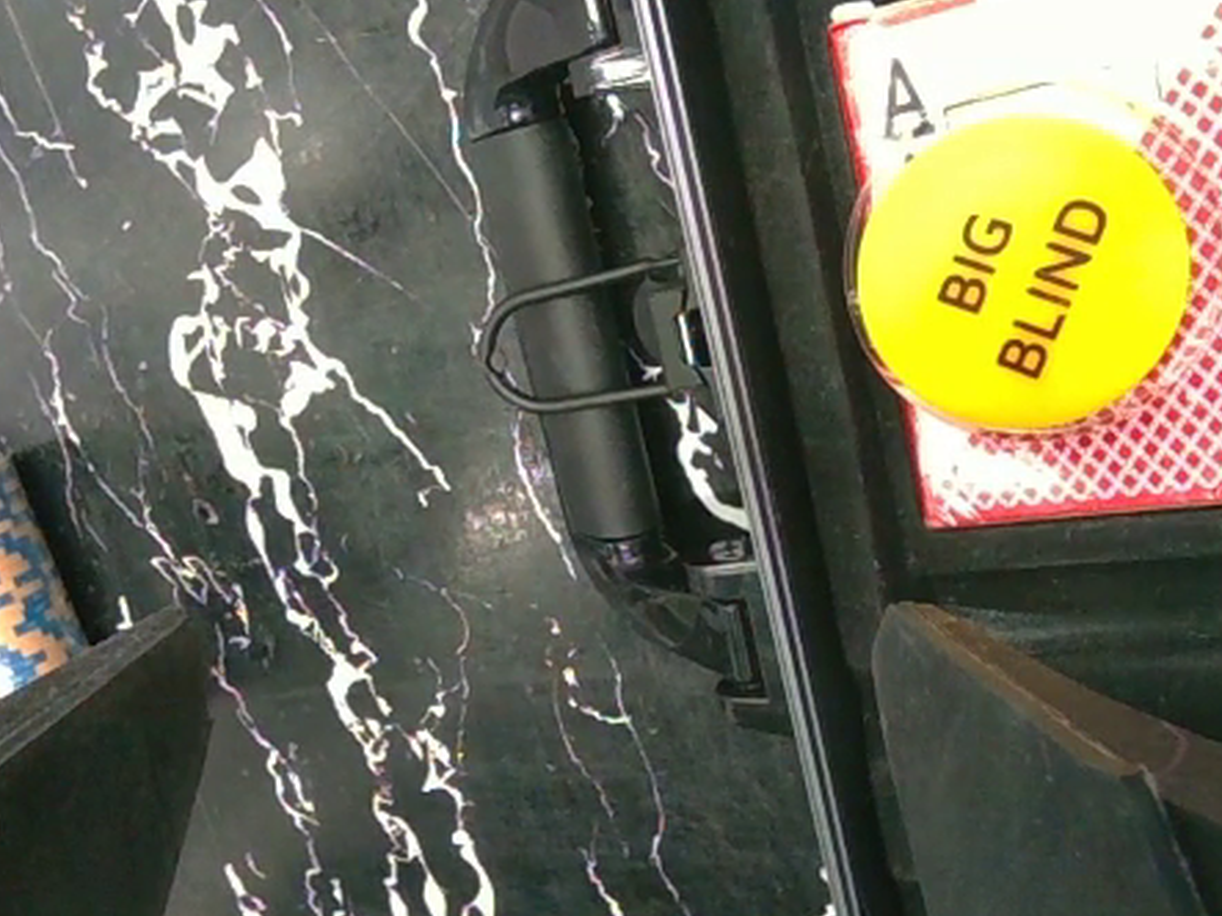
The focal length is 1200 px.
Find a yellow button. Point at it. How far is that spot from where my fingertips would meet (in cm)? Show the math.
Where the fingertips would meet: at (544, 621), depth ≈ 14.9 cm
Yellow button: at (1024, 246), depth ≈ 18.2 cm
Forward = object depth − fingertip depth = 18.2 − 14.9 = 3.3 cm
Right of the fingertips ≈ 7.3 cm
Down from the fingertips ≈ -5.3 cm
Distance = √(forward² + right² + down²) = √(3.3² + 7.3² + (-5.3)²) = 9.6 cm
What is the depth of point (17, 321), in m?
0.35
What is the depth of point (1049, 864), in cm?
9.7
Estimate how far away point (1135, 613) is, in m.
0.22
